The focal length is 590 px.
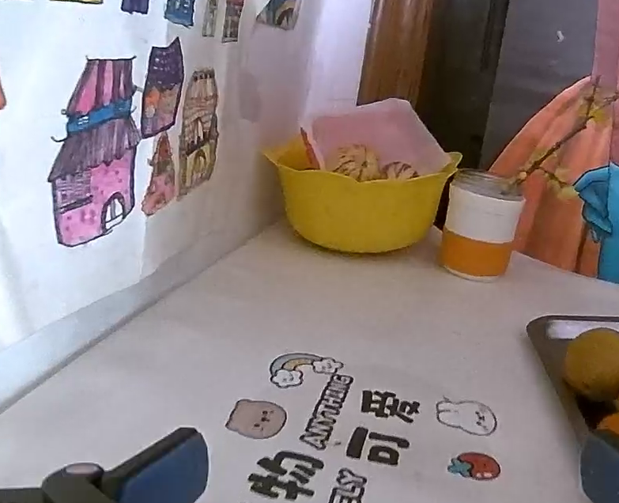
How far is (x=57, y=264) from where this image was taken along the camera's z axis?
12.70 inches

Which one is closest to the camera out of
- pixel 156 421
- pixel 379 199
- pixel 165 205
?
pixel 156 421

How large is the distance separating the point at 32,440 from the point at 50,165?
14.9 cm

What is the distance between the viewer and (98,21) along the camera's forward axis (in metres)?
0.303

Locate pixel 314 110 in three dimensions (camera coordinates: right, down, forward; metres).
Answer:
(0.004, -0.188, 0.768)

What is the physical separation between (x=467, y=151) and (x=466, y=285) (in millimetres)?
414

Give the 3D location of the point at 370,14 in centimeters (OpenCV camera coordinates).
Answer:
(7.1, -30.7, 71.1)

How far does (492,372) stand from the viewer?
1.356 ft

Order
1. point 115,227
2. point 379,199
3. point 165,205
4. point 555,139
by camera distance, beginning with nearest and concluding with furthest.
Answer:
point 115,227, point 165,205, point 379,199, point 555,139

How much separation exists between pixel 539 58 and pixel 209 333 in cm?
72.3

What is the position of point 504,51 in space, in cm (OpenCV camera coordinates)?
(30.7, -32.9, 87.4)

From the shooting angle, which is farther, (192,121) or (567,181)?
(567,181)

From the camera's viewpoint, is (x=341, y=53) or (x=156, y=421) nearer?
(x=156, y=421)

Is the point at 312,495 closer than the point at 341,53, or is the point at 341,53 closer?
the point at 312,495

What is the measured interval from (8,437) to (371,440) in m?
0.204

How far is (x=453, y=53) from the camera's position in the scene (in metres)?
0.901

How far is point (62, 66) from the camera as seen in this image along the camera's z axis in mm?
290

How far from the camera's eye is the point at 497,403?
0.371 metres

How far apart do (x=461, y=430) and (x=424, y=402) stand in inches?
1.39

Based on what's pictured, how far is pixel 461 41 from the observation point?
35.12 inches

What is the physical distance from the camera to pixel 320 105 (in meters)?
0.764

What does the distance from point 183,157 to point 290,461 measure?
9.97 inches

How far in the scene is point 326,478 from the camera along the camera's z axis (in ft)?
0.929
